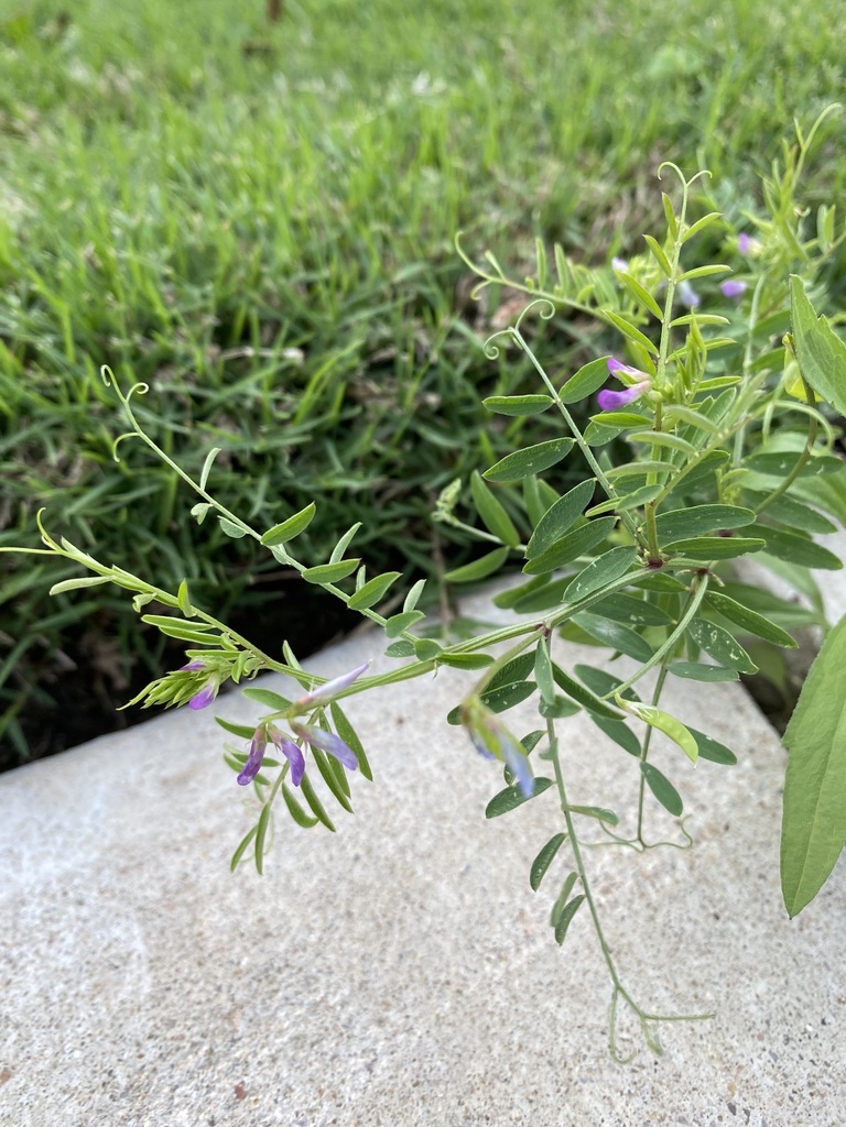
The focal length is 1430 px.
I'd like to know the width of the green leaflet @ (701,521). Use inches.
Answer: Around 0.2 in, I'd say.
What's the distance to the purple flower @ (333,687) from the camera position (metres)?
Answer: It's roughly 0.244 m from the lens.
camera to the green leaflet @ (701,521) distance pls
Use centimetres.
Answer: Estimated at 27.2 cm.
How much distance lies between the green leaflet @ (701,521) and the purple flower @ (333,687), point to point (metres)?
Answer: Straight line: 0.079 m.
